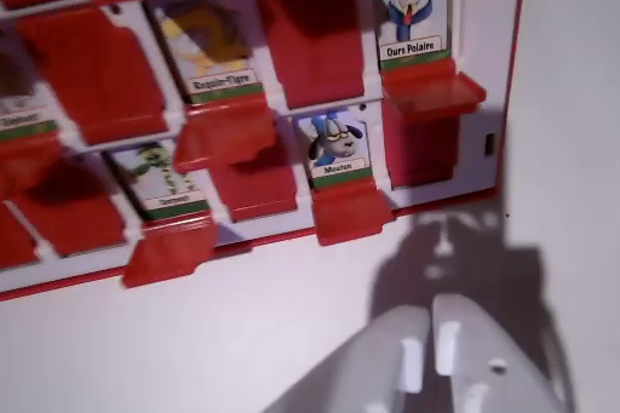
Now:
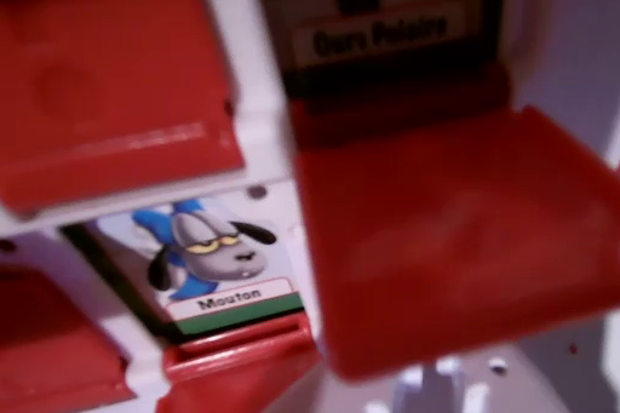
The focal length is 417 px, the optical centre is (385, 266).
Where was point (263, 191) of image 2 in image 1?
[365, 106]
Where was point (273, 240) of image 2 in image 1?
[361, 136]
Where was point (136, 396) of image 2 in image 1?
[297, 208]
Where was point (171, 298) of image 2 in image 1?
[314, 164]
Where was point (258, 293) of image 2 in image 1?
[350, 166]
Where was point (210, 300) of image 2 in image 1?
[329, 168]
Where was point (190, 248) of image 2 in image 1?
[328, 137]
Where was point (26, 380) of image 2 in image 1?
[257, 192]
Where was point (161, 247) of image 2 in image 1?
[317, 136]
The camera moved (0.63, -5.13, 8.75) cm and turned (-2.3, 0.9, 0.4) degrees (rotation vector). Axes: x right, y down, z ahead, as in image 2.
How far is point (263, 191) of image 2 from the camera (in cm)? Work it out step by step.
Match in image 1: (365, 106)
Lens distortion: small
Without the rotation = (365, 106) rotated by (2.3, -0.9, -0.4) degrees = (357, 86)
Parallax in y = 86 − 191 = -105 px
Pixels from centre = 86 − 266 = -180 px
Depth = (focal length × move down − pixels from centre × move ahead) ÷ parallax = (417 × (-5.13) − (-180) × 8.75) ÷ (-105) = (-2139.21 − (-1575)) ÷ (-105) = -564.21 ÷ (-105) = 5.4 cm
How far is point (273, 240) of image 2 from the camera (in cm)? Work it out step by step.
Match in image 1: (361, 136)
Lens distortion: small
Without the rotation = (361, 136) rotated by (2.3, -0.9, -0.4) degrees = (353, 117)
Parallax in y = 117 − 240 = -123 px
Pixels from centre = 117 − 266 = -149 px
Depth = (focal length × move down − pixels from centre × move ahead) ÷ parallax = (417 × (-5.13) − (-149) × 8.75) ÷ (-123) = (-2139.21 − (-1303.75)) ÷ (-123) = -835.46 ÷ (-123) = 6.8 cm
